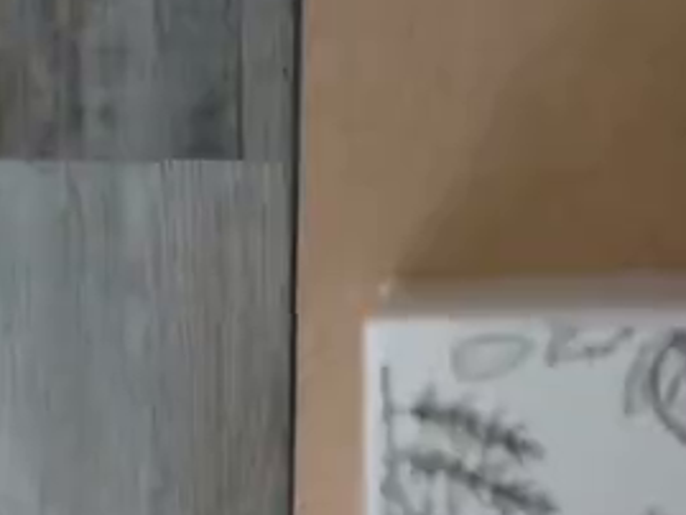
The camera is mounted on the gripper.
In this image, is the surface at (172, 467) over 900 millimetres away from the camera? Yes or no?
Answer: no
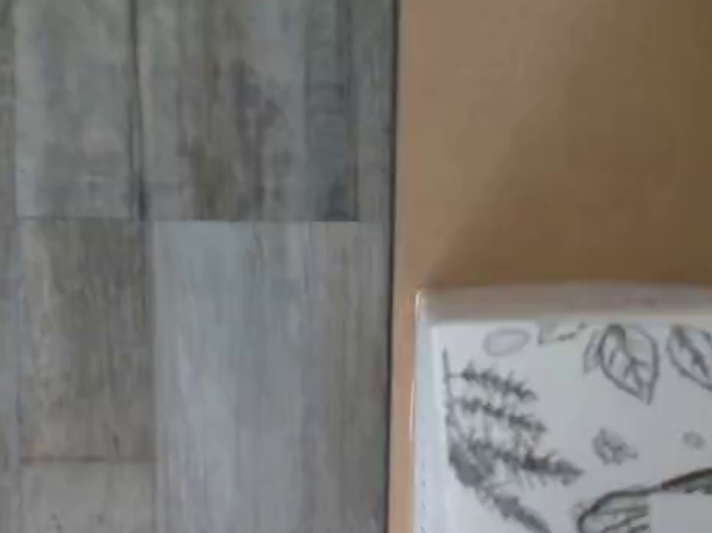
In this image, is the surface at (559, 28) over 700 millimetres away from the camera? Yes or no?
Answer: no
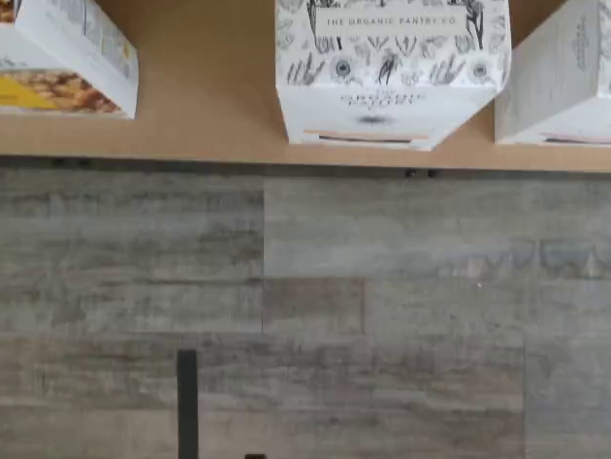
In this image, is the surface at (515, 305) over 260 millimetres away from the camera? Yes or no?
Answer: yes
